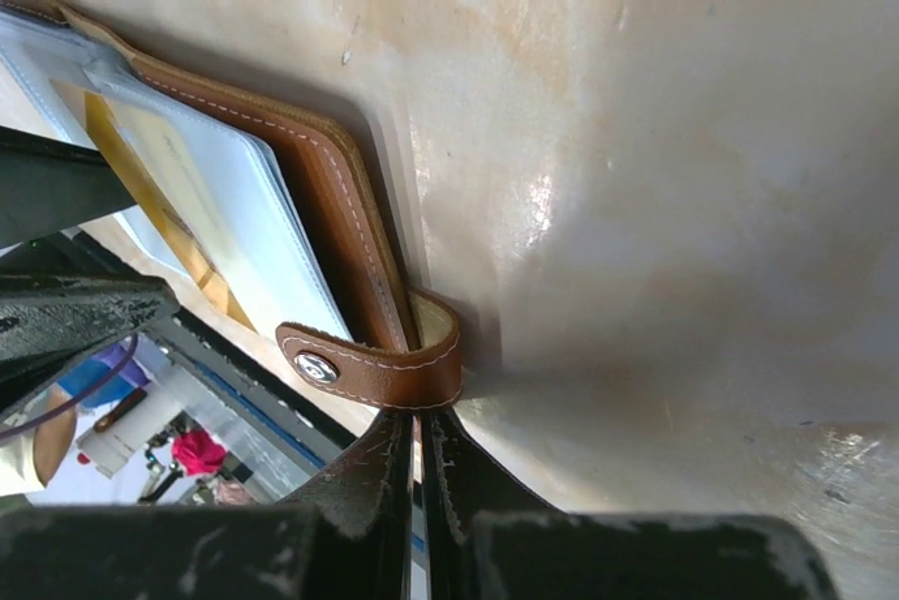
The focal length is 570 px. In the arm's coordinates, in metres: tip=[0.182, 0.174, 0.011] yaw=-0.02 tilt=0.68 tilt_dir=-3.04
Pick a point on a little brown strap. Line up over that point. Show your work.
Little brown strap: at (387, 378)
Spot straight below the gripper: (424, 390)
Error right in the image ≈ 0.005 m (measured in the arm's xy plane; from this camera angle, the point appears left of the landing spot)
Error up in the image ≈ 0.035 m
Image right, in the arm's axes = (cos(yaw), sin(yaw)) = (cos(-0.02), sin(-0.02)) = (1.000, -0.020)
Image up, in the arm's axes = (-sin(yaw), cos(yaw)) = (0.020, 1.000)
Move = error right × image right + error up × image up = 0.005 × (1.000, -0.020) + 0.035 × (0.020, 1.000) = (0.006, 0.035) m
Goal = tip + move = (0.182, 0.174) + (0.006, 0.035) = (0.188, 0.209) m
Distance to move = √(0.006² + 0.035²) = 0.036 m
Lined up before the move (within 0.02 m)? 0.036 ≥ 0.02, so no
